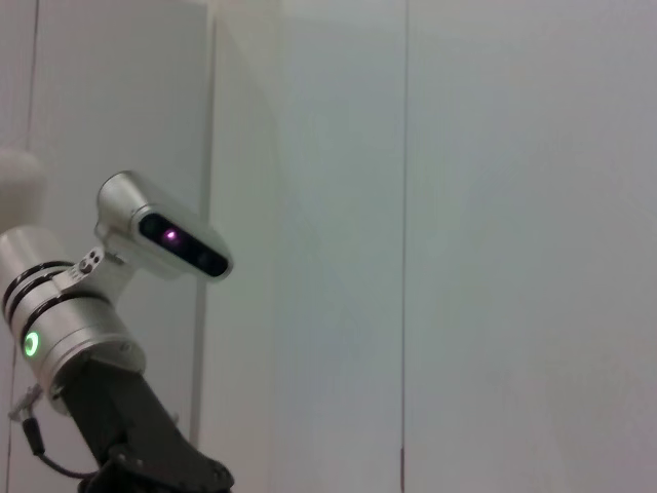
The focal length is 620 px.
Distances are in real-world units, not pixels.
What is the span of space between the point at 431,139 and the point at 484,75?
8.5cm

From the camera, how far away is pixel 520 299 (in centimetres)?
52.6

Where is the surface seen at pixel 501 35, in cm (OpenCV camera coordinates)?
(14.8, -19.0, 55.9)

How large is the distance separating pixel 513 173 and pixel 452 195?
7.8 centimetres

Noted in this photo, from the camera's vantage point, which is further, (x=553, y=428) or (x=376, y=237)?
(x=376, y=237)

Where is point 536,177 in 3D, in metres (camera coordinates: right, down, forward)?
(0.167, -0.059, 0.520)

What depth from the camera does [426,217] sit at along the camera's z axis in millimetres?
637

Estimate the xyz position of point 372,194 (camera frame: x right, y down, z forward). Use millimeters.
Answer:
(43, -62, 723)

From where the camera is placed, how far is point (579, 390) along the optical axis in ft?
1.549

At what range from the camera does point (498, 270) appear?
550mm

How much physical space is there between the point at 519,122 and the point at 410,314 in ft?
0.745

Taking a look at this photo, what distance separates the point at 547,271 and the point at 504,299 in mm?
52

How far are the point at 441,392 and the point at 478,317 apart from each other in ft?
0.299

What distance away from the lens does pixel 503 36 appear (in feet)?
1.830

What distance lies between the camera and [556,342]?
0.493 meters

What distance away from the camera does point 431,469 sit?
61.7cm

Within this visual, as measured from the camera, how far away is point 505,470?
1.752 ft

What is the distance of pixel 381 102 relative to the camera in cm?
71.5

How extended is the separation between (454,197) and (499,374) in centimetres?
17.2
